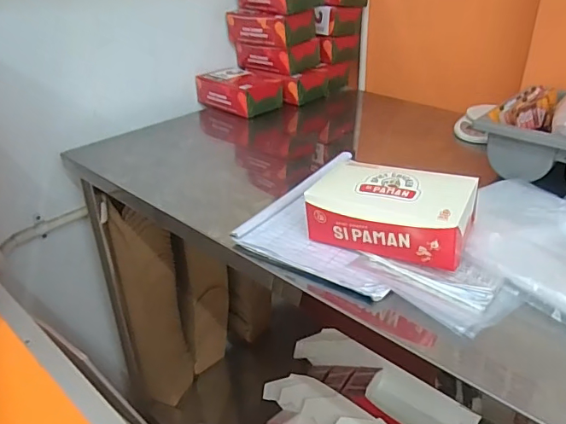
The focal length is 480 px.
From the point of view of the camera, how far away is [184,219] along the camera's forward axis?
0.679 metres

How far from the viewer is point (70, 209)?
39.41 inches

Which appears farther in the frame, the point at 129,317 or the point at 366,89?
the point at 366,89

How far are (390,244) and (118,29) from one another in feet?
2.544

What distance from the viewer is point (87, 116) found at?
3.249 feet

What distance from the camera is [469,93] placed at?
3.854 ft

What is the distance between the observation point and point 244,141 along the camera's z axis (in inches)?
41.42

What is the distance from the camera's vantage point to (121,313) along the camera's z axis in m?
1.074

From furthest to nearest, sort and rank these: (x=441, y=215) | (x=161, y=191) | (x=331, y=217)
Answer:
1. (x=161, y=191)
2. (x=331, y=217)
3. (x=441, y=215)

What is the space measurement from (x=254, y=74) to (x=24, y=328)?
2.641ft

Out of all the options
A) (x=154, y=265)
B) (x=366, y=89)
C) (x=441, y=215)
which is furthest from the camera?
(x=366, y=89)

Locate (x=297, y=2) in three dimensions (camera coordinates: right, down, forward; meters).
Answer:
(0.031, -0.442, 1.016)

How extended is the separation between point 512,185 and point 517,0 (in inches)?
22.76

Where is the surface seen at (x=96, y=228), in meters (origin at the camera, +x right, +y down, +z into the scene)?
(-0.369, 0.032, 0.953)

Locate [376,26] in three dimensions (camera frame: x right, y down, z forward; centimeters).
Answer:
(24.7, -49.0, 126.5)

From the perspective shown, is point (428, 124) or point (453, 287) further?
point (428, 124)

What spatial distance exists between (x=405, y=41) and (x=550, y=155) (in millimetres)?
651

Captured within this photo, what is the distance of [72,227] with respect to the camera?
1.014 metres

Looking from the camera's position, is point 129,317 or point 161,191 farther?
point 129,317

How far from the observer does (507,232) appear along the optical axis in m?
0.575

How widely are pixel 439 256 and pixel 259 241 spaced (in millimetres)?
217

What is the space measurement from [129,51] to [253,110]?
291mm

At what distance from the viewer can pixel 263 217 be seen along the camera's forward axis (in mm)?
648
